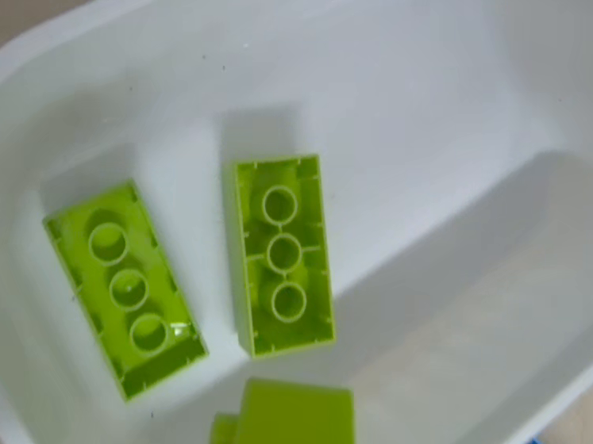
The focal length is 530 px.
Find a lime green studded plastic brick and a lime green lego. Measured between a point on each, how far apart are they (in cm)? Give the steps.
Lime green studded plastic brick: at (105, 240), depth ≈ 18.0 cm
Lime green lego: at (279, 197), depth ≈ 18.8 cm
Gap across the image ≈ 6.0 cm
Depth gap = 18.8 - 18.0 = 0.8 cm
Straight-line distance = √(gap across the image² + depth gap²) = √(6.0² + 0.8²) = 6.1 cm
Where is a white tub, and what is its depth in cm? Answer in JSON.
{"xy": [438, 32], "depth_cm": 23.2}
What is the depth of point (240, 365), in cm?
20.4
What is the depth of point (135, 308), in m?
0.184
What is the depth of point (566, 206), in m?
0.236
